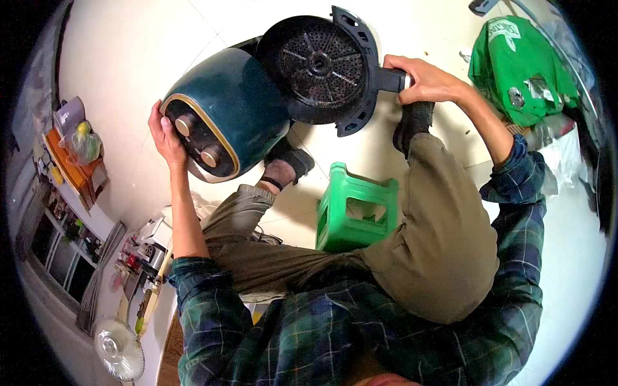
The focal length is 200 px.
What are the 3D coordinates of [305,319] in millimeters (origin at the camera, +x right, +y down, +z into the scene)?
(-6, 175, 221)

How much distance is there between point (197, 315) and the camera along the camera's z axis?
0.657ft

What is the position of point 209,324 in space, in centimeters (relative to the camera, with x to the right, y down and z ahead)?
(-13.6, 18.4, 19.3)

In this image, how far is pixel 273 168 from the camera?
585 mm

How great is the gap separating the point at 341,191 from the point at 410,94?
412 mm

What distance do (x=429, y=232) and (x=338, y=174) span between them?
51.3cm

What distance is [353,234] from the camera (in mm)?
542

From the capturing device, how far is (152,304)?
76.6 cm

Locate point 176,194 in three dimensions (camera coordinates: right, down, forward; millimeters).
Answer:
(-255, 13, 317)

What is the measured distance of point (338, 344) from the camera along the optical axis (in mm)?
166

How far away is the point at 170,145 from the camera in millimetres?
297

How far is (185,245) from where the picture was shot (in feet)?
0.973

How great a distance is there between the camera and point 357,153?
0.690 metres

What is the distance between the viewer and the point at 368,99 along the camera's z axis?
29.0cm
